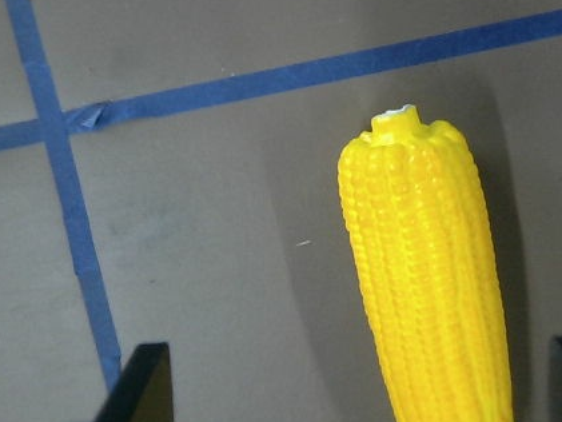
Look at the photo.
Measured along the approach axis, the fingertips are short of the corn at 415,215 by 0.05 m.
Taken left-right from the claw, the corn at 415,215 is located 0.02 m right.
